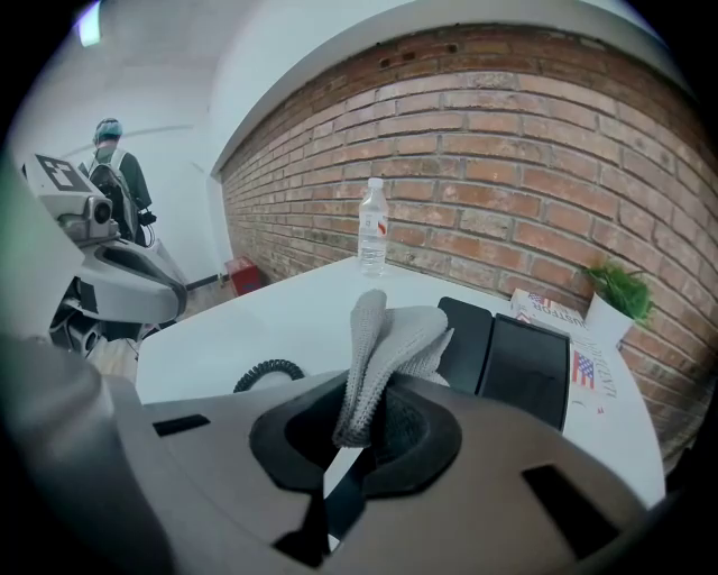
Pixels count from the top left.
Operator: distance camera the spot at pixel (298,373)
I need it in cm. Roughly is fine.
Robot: ~16 centimeters
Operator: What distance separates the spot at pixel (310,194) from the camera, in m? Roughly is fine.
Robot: ~0.64 meters
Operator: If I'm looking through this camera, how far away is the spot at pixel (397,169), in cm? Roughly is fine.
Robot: ~40 centimeters
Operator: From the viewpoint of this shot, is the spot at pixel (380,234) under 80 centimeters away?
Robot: yes
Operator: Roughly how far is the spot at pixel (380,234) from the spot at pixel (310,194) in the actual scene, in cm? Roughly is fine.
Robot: ~46 centimeters
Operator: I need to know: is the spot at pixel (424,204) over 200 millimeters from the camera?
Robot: yes
